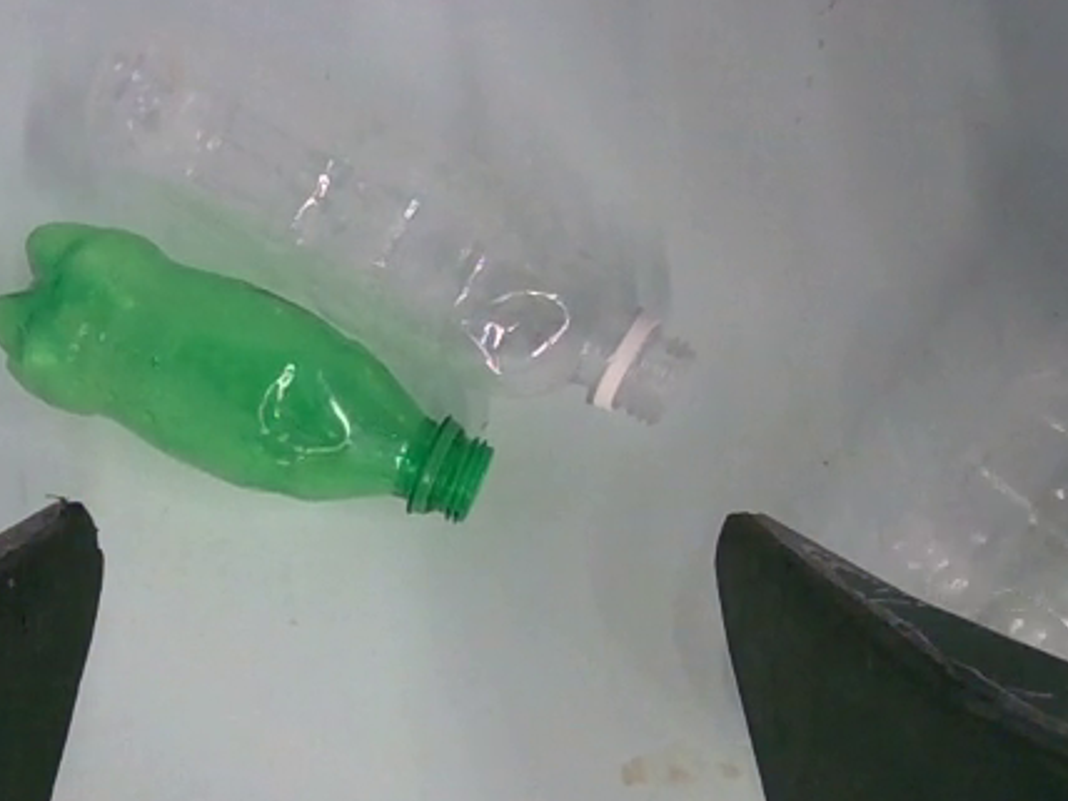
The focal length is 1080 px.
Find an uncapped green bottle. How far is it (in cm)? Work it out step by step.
Pixel: (225, 380)
Edges: (25, 288), (479, 488)
Apparent span = √((479 − 25)² + (488 − 288)²) = 496 px
Physical span ≈ 15.1 cm
Depth = focal length × physical span ÷ apparent span = 1080 × 15.1 ÷ 496 = 32.9 cm
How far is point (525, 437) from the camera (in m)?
0.354
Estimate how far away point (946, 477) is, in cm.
33.2
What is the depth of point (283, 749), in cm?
34.1
